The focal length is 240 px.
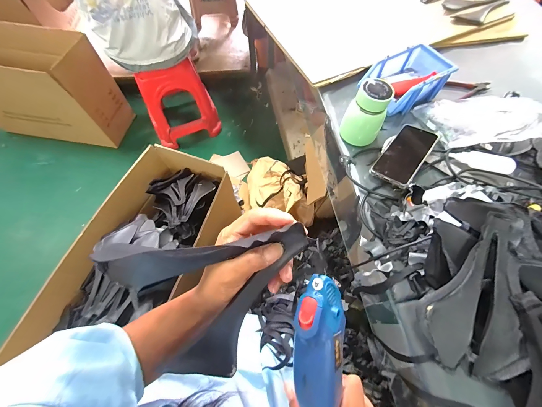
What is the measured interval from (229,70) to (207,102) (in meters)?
0.375

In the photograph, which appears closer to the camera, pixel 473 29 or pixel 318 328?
pixel 318 328

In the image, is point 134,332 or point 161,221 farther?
point 161,221

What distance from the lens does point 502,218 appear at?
0.364m

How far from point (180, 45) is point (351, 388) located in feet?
4.441

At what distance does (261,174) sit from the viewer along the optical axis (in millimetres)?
1265

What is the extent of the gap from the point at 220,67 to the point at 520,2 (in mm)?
1528

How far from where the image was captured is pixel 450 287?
35.9 cm

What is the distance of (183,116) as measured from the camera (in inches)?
66.28

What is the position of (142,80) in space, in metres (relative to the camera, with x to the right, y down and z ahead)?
(-0.662, -0.632, 1.229)

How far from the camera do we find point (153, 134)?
6.169ft

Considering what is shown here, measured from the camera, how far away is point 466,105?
0.522 metres

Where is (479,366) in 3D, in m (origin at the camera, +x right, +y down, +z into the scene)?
(0.306, 0.239, 0.350)

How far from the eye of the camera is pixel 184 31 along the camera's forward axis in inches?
42.83

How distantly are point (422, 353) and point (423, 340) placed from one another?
0.065 ft

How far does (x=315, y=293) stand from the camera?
204mm

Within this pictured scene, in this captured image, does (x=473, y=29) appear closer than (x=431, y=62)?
No

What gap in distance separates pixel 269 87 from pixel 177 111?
2.210 feet

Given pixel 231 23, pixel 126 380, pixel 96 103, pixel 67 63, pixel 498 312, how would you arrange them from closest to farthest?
pixel 126 380 < pixel 498 312 < pixel 67 63 < pixel 96 103 < pixel 231 23

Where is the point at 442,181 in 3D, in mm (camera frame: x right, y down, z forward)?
(357, -46, 498)

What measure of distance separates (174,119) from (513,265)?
177.5 centimetres

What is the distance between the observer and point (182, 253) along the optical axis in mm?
221

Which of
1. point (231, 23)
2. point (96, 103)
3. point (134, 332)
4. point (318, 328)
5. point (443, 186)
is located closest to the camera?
point (318, 328)
